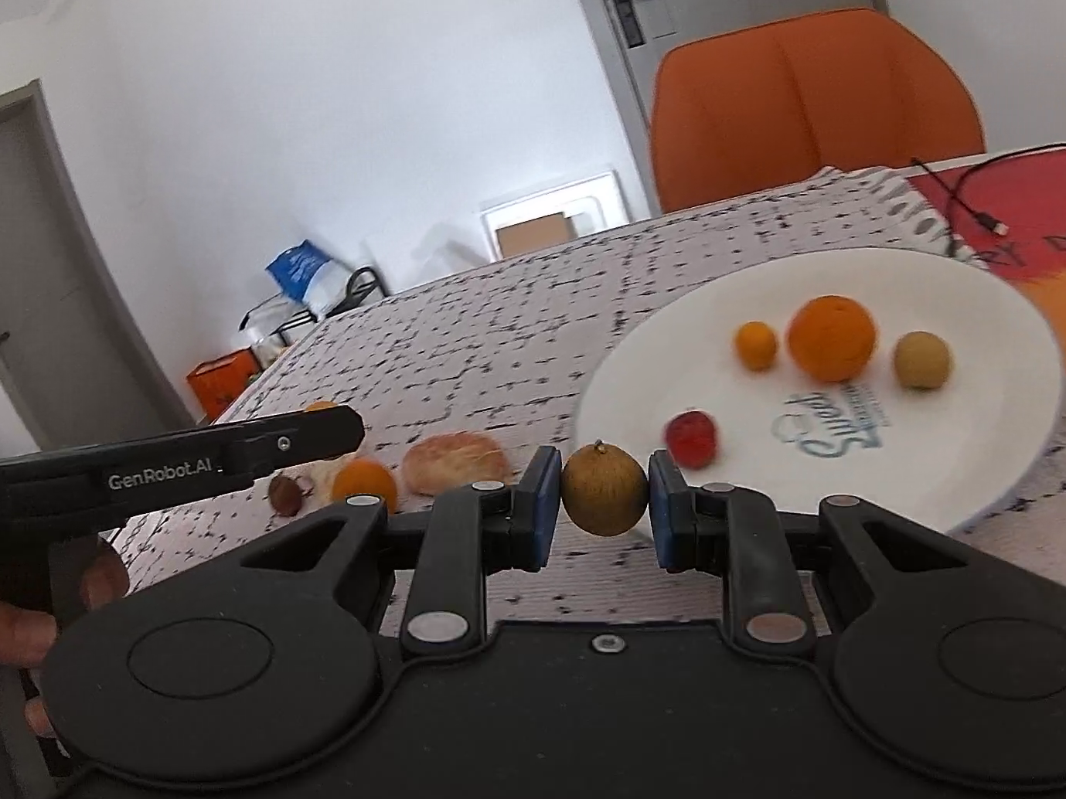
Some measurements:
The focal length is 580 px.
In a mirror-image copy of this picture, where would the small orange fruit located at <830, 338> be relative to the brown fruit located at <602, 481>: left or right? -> left
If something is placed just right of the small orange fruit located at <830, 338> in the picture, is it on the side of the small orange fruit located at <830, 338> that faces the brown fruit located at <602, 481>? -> no
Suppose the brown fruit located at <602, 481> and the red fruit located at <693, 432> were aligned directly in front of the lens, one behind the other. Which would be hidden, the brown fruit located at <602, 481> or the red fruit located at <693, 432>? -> the red fruit
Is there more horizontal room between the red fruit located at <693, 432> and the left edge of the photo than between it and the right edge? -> yes
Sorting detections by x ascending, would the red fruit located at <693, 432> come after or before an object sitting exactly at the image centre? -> after
